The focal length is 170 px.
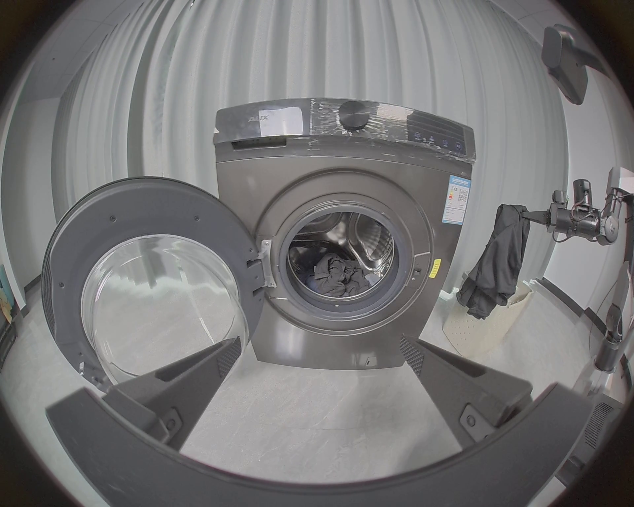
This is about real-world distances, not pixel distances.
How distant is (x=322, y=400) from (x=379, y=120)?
32.08 inches

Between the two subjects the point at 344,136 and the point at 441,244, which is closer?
the point at 344,136

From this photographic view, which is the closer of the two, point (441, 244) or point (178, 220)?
point (178, 220)

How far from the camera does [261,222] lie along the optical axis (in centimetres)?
38.0

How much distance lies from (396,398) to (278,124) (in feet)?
2.915

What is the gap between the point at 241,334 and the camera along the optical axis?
0.905ft

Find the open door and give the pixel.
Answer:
[151,277]

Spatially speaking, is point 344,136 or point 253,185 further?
point 253,185

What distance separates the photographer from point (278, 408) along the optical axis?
45.2cm

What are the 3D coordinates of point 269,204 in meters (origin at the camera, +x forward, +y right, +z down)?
(0.358, -0.103, -0.106)

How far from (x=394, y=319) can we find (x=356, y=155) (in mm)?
453

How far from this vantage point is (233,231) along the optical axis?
0.990 feet

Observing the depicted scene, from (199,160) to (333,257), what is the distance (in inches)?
34.38

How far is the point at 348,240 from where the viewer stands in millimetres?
678

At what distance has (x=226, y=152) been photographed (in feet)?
1.017

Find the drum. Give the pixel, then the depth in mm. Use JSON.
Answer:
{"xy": [336, 273], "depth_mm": 575}

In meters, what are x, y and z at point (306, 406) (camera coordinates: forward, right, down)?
(0.465, -0.036, 0.531)

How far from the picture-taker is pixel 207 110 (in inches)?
25.13

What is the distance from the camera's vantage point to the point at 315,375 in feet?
1.903
